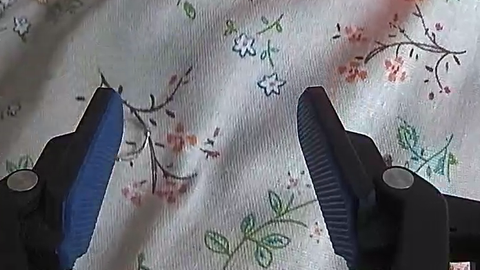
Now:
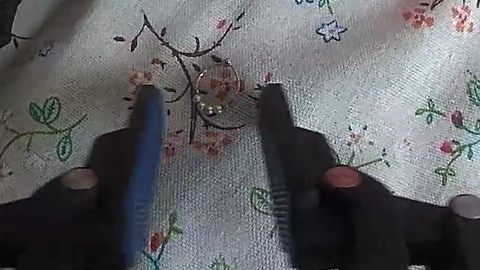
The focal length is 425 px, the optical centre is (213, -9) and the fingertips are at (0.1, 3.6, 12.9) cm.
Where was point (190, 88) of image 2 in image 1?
[148, 141]
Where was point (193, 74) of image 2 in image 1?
[150, 129]
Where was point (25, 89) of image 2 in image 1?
out of view
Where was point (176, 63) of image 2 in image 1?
[134, 119]
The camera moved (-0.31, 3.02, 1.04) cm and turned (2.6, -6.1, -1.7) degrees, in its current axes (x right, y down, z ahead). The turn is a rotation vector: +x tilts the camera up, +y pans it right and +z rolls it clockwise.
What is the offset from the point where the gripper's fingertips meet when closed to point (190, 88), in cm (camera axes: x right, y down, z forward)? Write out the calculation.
Same point in image 1: (148, 141)
Lens distortion: too large to triangulate
Depth by eye ≈ 13.9 cm
Right of the camera = (x - centre x) · depth / focal length = (190 - 213) · 13.9 / 425 = -0.8 cm
Down from the camera = (y - centre y) · depth / focal length = (88 - (-9)) · 13.9 / 425 = 3.2 cm
From the fingertips = (right, down, depth) - fingertips = (-0.8, 3.2, 13.9) - (0.1, 3.6, 12.9) = (-0.9, -0.4, 1.0) cm
Would closing now pinch that exact spot? maybe
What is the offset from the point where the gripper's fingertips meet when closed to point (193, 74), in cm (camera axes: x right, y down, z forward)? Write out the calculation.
Same point in image 1: (150, 129)
Lens distortion: small
Without the rotation = (150, 129) rotated by (-2.6, 6.1, 1.7) degrees = (191, 148)
Disparity in y = 148 - 74 = 74 px
Pixels from centre = 148 - (-9) = 157 px
Depth = (focal length · move down - pixels from centre · move ahead) / disparity = (425 · 3.02 - 157 · 1.04) / 74 = (1283.5 - 163.28) / 74 = 1120.22 / 74 = 15.1 cm
Right of the camera = (x - centre x) · depth / focal length = (193 - 213) · 15.1 / 425 = -0.7 cm
Down from the camera = (y - centre y) · depth / focal length = (74 - (-9)) · 15.1 / 425 = 2.9 cm
From the fingertips = (right, down, depth) - fingertips = (-0.7, 2.9, 15.1) - (0.1, 3.6, 12.9) = (-0.8, -0.7, 2.2) cm
Would closing now pinch that exact spot? no
